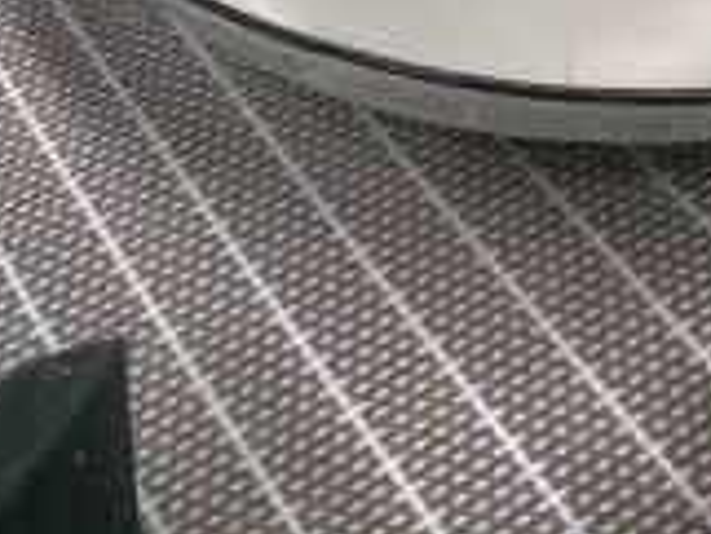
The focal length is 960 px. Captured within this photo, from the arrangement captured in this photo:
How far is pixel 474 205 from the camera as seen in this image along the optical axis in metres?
0.127

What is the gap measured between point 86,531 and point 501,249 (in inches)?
2.57

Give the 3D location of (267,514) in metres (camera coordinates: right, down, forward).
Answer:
(-0.010, 0.028, 0.107)

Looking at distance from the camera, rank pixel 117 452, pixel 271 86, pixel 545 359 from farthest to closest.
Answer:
pixel 271 86
pixel 545 359
pixel 117 452

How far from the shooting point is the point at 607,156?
129 mm

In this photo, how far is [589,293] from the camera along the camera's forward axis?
119 millimetres

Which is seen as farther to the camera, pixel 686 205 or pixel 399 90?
pixel 686 205

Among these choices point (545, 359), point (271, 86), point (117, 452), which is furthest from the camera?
point (271, 86)

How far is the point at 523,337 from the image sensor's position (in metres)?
0.116

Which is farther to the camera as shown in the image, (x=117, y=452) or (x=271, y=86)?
(x=271, y=86)

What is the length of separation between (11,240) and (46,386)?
0.053 meters

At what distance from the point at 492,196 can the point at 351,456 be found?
40mm

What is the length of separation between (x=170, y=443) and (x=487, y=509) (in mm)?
38

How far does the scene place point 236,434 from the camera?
112 mm

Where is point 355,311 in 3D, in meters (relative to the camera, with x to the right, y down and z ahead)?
(0.000, 0.006, 0.120)

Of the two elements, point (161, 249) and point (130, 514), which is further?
point (161, 249)

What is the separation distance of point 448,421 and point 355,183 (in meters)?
0.036

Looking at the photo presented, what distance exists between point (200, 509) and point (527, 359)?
0.139ft

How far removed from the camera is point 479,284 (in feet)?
0.395

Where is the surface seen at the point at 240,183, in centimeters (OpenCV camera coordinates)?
(-1.5, -1.1, 13.0)

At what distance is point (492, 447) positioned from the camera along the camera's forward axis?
11.0 cm

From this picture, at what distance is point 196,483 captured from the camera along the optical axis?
0.360 ft

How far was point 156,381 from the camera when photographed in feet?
0.383
